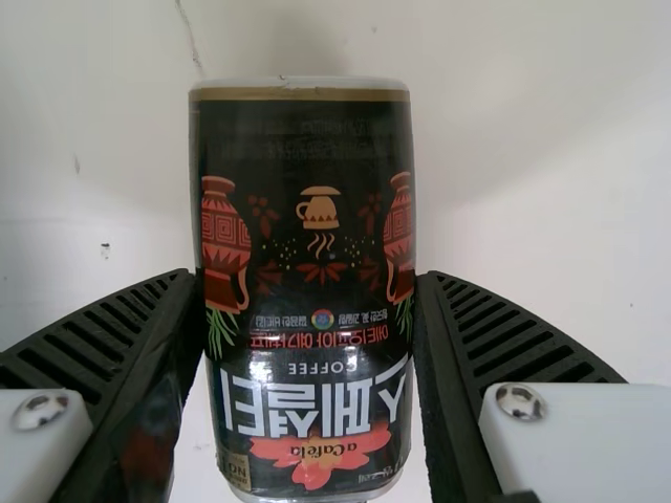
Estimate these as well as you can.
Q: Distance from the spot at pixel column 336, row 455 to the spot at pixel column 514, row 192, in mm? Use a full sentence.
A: The distance separating the spot at pixel column 514, row 192 and the spot at pixel column 336, row 455 is roughly 116 millimeters.
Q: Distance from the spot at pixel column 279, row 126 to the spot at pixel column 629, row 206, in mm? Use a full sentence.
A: The distance separating the spot at pixel column 629, row 206 and the spot at pixel column 279, row 126 is roughly 150 millimeters.
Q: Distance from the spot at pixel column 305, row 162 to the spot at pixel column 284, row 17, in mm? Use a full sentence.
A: The distance separating the spot at pixel column 284, row 17 and the spot at pixel column 305, row 162 is roughly 77 millimeters.
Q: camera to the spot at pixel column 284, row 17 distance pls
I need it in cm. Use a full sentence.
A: The spot at pixel column 284, row 17 sits 13.9 centimeters from the camera.
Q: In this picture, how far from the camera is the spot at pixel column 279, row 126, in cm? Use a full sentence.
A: The camera sees the spot at pixel column 279, row 126 at a depth of 9.1 centimeters.
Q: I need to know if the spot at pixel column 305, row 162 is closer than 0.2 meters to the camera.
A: Yep
